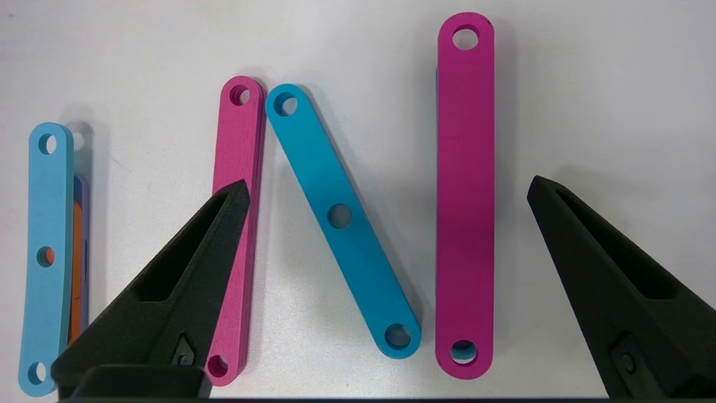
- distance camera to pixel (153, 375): 6.1 cm
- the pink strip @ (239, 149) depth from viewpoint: 15.0 cm
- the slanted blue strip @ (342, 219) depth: 14.6 cm
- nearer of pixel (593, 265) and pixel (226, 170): Pixel (593, 265)
